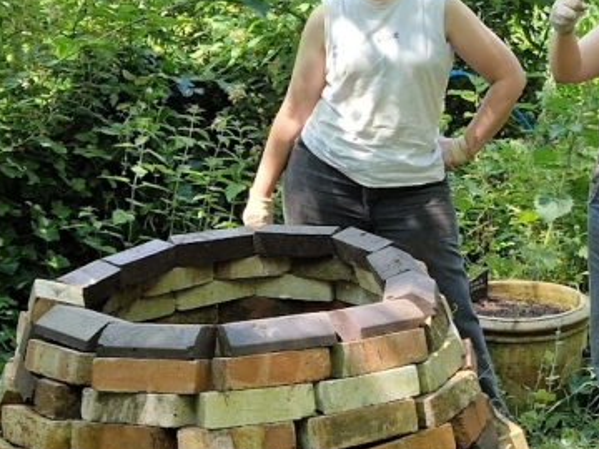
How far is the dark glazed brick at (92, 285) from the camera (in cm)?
254.3
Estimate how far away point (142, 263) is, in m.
2.662
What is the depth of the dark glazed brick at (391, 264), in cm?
261.1
